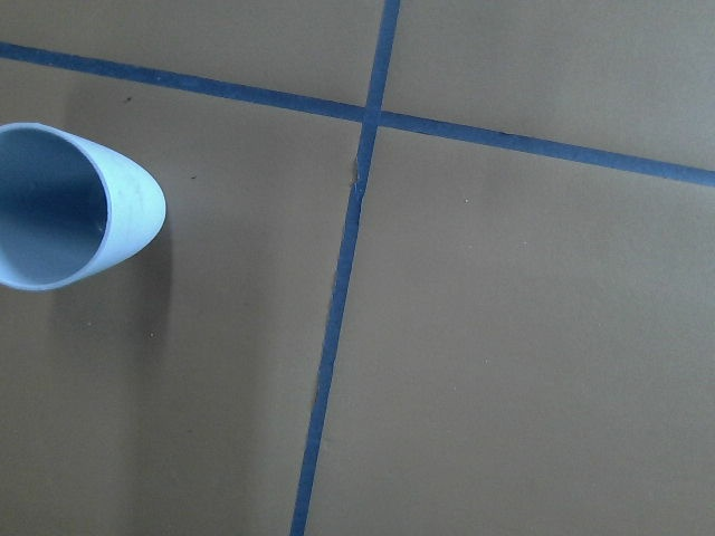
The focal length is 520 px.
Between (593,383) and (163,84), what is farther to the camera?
(593,383)

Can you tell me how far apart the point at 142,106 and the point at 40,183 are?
0.08 m

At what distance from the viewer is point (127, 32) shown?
0.33 meters

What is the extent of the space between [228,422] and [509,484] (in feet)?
0.67

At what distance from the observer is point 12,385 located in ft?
1.18

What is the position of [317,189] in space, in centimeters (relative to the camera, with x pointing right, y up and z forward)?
(-2.7, 5.1, 34.5)

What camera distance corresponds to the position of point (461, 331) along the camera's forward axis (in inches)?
14.08

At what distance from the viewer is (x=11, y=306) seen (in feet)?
1.16

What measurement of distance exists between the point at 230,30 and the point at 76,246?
167mm

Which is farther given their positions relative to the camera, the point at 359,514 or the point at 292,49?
the point at 359,514

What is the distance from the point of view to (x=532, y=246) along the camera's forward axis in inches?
13.82

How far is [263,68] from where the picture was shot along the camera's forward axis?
1.100 feet

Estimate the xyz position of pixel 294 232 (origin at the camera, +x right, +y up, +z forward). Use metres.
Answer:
(-0.044, 0.023, 0.349)

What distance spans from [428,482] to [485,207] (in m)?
0.20

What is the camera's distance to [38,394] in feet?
1.18

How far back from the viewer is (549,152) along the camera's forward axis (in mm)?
343

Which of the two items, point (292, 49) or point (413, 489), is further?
point (413, 489)

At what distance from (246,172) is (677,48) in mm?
294

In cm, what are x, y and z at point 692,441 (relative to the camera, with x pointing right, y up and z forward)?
(23.8, -12.5, 36.8)

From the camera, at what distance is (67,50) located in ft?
1.09

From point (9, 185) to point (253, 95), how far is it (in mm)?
149
